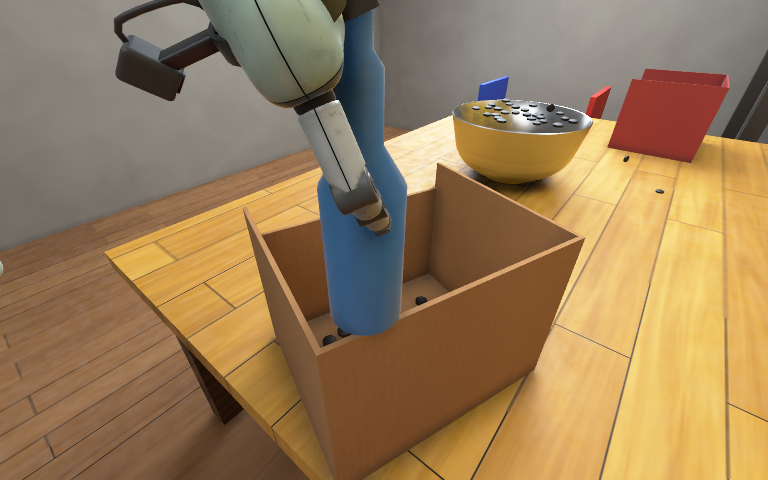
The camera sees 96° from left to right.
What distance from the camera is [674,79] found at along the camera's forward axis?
157.7 centimetres

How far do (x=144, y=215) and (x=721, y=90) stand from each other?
3249 mm

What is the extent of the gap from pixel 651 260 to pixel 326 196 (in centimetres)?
92.3

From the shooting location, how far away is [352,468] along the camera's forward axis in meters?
0.421

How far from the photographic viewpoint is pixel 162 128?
2597mm

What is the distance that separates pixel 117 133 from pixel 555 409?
2988mm

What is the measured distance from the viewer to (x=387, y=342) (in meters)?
0.329

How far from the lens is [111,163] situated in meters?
2.427

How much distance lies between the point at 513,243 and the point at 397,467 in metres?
0.360

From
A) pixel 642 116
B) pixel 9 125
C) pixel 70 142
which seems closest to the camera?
pixel 642 116

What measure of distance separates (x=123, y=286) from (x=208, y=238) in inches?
53.72

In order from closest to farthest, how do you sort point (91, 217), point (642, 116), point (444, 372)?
point (444, 372) < point (642, 116) < point (91, 217)

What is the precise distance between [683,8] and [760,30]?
46.6 cm

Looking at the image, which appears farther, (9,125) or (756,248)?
(9,125)

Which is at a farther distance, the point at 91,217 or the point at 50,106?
the point at 91,217

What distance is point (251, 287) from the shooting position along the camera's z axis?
762mm

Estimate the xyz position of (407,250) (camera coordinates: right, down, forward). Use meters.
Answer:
(0.049, 0.022, 0.718)

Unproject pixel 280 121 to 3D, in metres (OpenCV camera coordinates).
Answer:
(-1.008, -1.154, 3.362)

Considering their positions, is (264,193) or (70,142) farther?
(70,142)

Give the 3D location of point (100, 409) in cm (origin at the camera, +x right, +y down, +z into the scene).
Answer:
(-106.6, 63.7, 129.8)

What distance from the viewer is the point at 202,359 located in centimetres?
63.3

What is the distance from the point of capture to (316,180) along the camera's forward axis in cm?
124.1

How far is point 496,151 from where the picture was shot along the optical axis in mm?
1041
